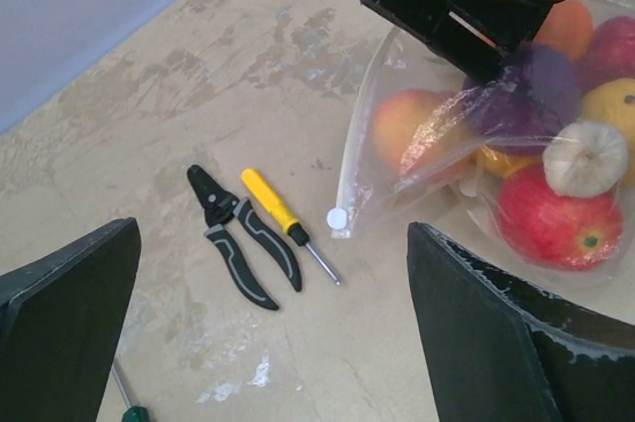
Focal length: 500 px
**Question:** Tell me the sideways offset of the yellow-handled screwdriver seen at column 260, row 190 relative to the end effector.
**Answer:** Left: 0.027m

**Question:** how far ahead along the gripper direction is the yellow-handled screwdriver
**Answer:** About 0.204m

